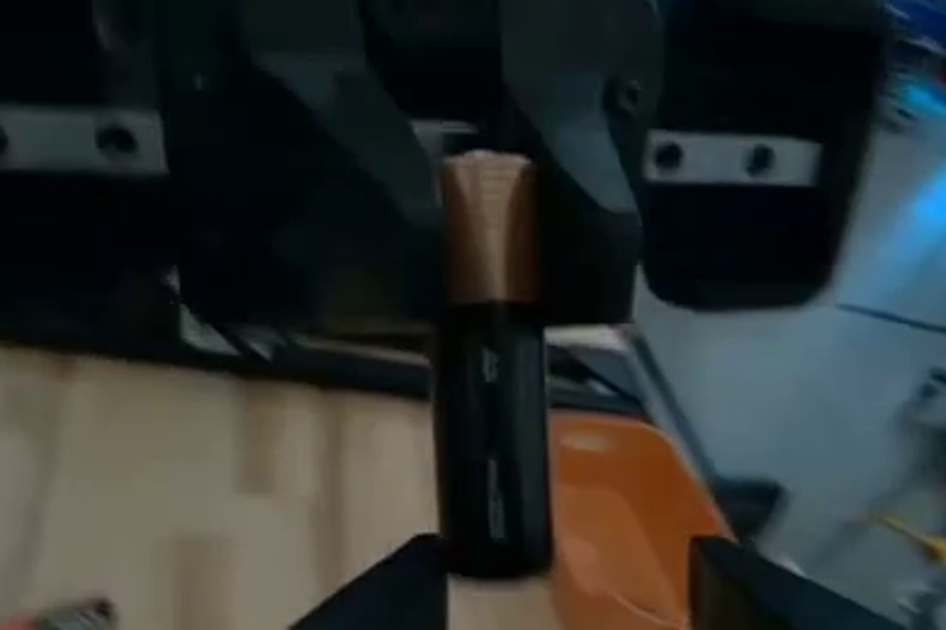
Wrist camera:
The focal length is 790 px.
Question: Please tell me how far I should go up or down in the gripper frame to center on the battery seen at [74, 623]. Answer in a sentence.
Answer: According to the wrist camera, the battery seen at [74, 623] sits relative to the claw's center line at 14.2cm down.

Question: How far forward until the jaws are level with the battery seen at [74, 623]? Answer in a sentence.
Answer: In the pointing direction, the distance still to close between the jaws and the battery seen at [74, 623] is 19.6cm.

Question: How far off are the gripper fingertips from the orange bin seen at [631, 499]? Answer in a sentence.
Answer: The gap from the gripper tips to the orange bin seen at [631, 499] is around 44.9cm.

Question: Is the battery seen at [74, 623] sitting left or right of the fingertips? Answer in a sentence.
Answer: To bring the tool in line with the battery seen at [74, 623], nudge it left.

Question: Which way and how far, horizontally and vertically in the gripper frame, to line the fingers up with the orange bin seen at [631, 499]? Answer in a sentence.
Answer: To line the gripper up with the orange bin seen at [631, 499] in its own frame, it should move 8.8cm right and 17.9cm down.

